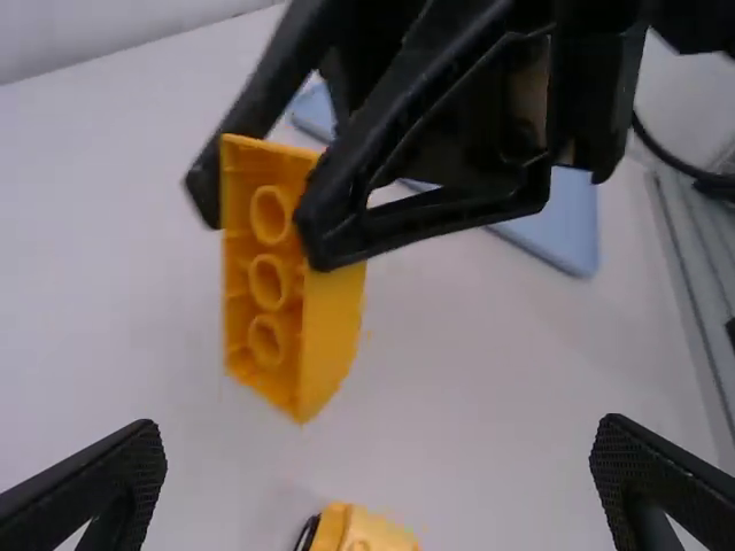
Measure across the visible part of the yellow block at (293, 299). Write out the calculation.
True span ≈ 5.6 cm
Edge pixels: (290, 146), (297, 423)
Span in pixels = √((297 - 290)² + (423 - 146)²) = 277 px
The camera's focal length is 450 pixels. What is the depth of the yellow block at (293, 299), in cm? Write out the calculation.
Distance = focal length × true span / span in pixels = 450 × 5.6 / 277 = 9.1 cm
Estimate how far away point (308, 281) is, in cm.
8.6
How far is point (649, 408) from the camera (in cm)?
38.2
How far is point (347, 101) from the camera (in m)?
0.137
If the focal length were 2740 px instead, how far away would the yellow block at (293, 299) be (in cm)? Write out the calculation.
Distance = focal length × true span / span in pixels = 2740 × 5.6 / 277 = 55.4 cm
